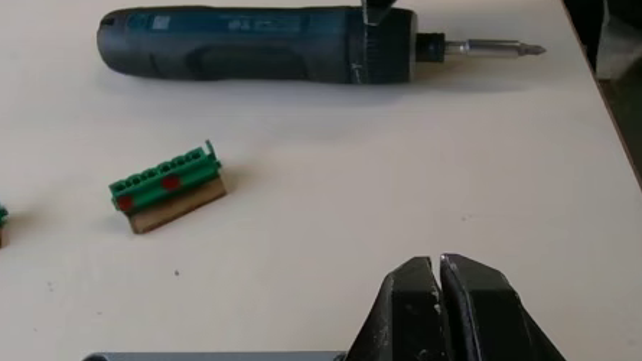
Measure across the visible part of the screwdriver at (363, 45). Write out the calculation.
Actual span ≈ 23.5 cm
Edge pixels: (97, 43), (541, 47)
Apparent span = √((541 − 97)² + (47 − 43)²) = 444 px
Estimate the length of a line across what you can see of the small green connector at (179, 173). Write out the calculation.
Actual span ≈ 4.6 cm
Edge pixels: (114, 203), (216, 157)
Apparent span = √((216 − 114)² + (203 − 157)²) = 112 px
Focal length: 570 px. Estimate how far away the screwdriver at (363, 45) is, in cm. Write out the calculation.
Distance from the camera = focal length × actual span / apparent span = 570 × 23.5 / 444 = 30.2 cm
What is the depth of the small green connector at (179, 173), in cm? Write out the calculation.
Distance from the camera = focal length × actual span / apparent span = 570 × 4.6 / 112 = 23.4 cm
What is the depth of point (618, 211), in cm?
24.7
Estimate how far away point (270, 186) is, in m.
0.260
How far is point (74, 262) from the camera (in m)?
0.240
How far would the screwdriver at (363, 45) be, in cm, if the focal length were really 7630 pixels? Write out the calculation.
Distance from the camera = focal length × actual span / apparent span = 7630 × 23.5 / 444 = 403.8 cm
